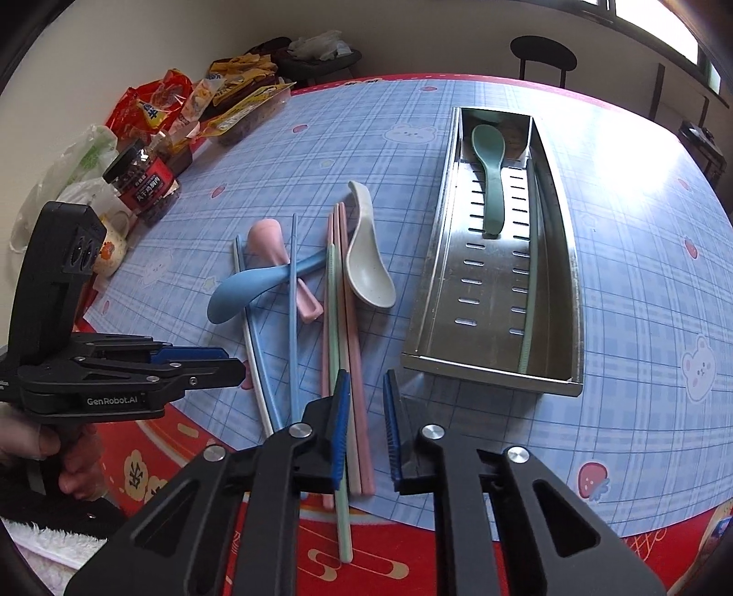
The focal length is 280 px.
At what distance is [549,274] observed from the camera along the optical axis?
0.17 meters

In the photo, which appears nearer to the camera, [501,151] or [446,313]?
[446,313]

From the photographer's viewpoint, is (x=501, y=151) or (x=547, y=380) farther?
(x=501, y=151)

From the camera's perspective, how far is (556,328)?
0.15 metres

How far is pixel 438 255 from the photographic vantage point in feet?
0.53

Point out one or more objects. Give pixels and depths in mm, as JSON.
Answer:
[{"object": "pink chopsticks", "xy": [351, 321], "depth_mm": 187}, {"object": "blue spoon", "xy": [248, 289], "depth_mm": 202}, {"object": "green spoon", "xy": [489, 179], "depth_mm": 207}, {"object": "white spoon", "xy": [368, 262], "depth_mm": 205}, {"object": "pink spoon", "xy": [270, 241], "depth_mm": 235}]

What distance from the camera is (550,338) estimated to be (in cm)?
15.4

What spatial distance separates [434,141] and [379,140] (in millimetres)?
68

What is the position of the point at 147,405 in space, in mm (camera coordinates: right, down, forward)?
(-100, 46, 94)

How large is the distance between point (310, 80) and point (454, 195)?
1046 mm

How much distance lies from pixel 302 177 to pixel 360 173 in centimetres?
7.3

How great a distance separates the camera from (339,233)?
222 mm

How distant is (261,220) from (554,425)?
292mm

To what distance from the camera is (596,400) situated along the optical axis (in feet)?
0.42

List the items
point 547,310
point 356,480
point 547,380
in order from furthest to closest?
1. point 547,310
2. point 356,480
3. point 547,380

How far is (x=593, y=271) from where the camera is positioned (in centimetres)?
16.7

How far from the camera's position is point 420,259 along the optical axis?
209 mm

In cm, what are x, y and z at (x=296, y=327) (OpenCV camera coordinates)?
(-5.1, 1.7, 20.4)
